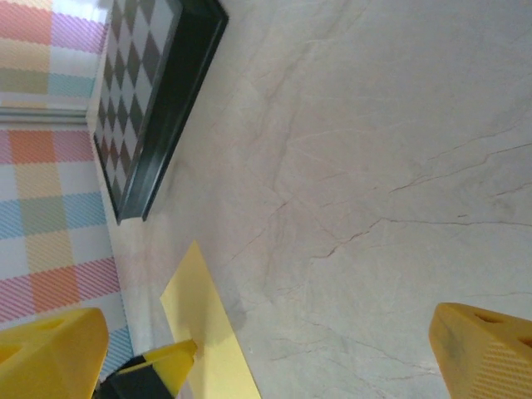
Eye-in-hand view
tool tip to the chessboard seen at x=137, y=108, distance please
I need it in centimeters.
34.2 centimetres
How far are the pincers' tips from the sheet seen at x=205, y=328 in centimeters?
33.3 centimetres
